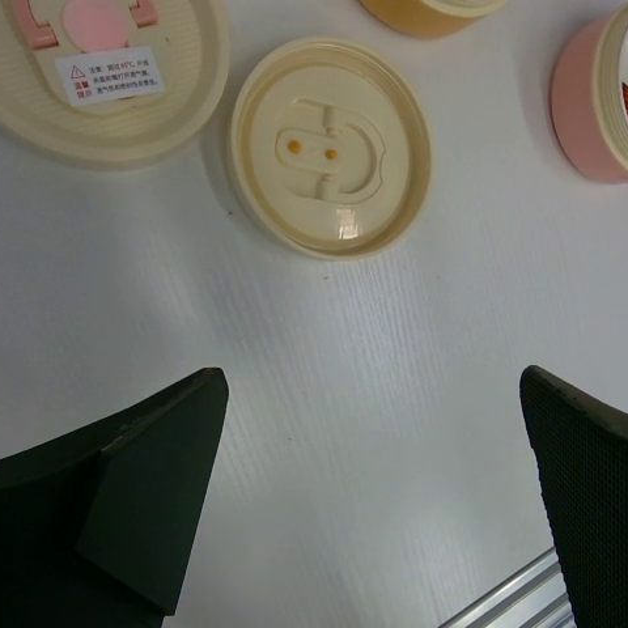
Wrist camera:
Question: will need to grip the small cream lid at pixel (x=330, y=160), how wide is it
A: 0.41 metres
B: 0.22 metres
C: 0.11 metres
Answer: C

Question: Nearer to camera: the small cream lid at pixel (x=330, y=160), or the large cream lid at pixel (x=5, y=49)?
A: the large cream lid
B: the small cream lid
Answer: A

